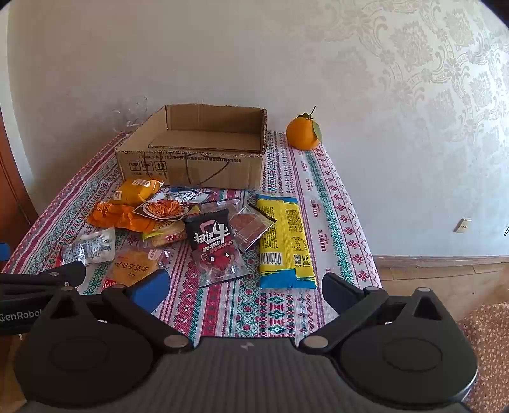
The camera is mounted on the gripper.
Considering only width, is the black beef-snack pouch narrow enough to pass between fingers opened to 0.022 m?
No.
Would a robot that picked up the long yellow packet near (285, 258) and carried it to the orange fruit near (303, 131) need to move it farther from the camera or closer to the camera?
Farther.
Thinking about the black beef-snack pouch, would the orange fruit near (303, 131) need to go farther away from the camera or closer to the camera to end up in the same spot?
Closer.
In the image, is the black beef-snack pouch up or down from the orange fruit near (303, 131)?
Down.
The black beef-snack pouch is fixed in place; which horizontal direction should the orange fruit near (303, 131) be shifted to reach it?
Left.
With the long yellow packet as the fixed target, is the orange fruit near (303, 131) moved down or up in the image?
Down.
